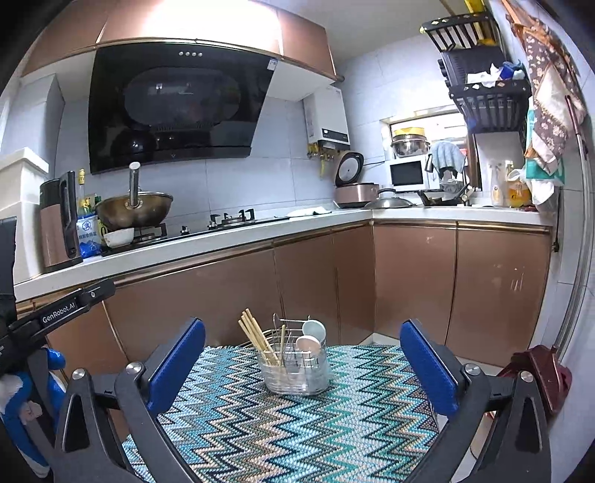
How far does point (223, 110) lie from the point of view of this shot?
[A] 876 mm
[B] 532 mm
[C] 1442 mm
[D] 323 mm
A
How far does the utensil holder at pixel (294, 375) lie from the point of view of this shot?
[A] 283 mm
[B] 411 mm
B
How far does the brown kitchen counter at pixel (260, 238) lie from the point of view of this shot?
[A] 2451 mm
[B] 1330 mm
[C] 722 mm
C
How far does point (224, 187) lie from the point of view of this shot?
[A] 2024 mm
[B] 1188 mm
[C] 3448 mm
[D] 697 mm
B
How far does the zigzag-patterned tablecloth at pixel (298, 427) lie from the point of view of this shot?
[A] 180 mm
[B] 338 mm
B
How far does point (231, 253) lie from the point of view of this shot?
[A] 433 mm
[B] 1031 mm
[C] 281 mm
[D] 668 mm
D
